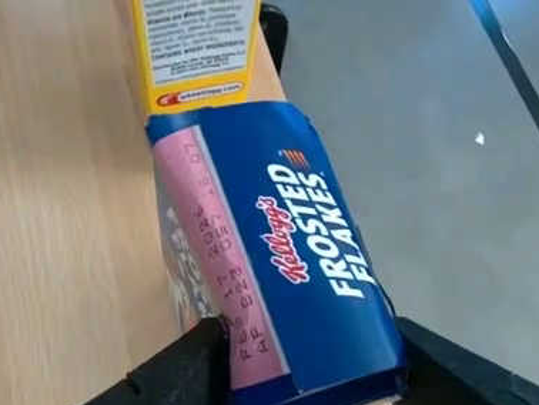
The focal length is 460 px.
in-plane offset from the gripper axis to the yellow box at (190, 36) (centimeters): left by 3.6 / up by 7.1
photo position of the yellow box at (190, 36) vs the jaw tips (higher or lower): higher
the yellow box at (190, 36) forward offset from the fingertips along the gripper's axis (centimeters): 7.5
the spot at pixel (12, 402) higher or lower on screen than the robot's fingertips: lower
